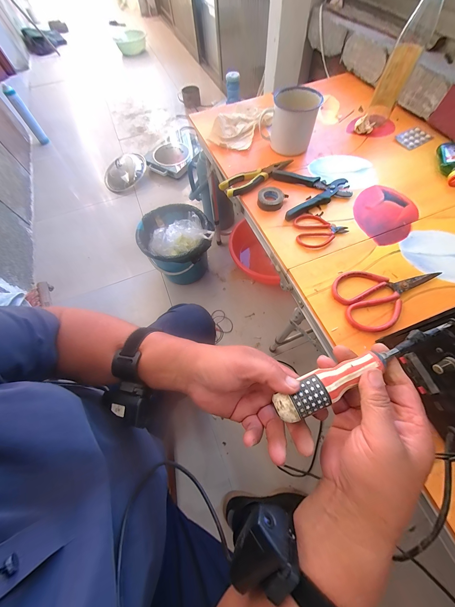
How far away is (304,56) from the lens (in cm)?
79.3

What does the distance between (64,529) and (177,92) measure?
2.16 metres

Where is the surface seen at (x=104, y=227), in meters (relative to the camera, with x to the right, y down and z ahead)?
(-0.801, -0.498, 1.420)

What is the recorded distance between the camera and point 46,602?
0.453ft

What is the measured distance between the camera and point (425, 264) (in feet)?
1.31

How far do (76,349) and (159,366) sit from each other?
111mm

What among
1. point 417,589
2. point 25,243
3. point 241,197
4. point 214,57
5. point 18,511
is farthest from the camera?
point 214,57

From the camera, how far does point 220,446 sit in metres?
0.75

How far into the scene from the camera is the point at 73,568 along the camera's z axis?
0.16 meters

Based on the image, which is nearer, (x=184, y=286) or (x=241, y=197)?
(x=241, y=197)

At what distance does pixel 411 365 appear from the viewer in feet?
0.92

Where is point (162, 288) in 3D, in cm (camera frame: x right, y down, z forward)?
(-31.3, -7.1, 104.5)

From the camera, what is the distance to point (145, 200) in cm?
138.2

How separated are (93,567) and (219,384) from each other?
6.43 inches

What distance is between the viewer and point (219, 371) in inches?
8.57

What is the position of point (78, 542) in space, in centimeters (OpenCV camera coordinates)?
(-11.5, 18.5, 16.9)

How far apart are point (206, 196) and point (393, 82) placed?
25.84 inches

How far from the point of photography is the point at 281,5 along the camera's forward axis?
66.9 cm

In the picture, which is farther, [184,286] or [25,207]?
[25,207]

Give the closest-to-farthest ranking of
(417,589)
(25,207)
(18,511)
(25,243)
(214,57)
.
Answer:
(18,511) < (417,589) < (25,243) < (25,207) < (214,57)

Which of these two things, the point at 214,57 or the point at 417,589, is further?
the point at 214,57

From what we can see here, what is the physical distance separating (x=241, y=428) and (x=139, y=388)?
2.020 ft

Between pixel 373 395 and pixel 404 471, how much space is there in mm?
54
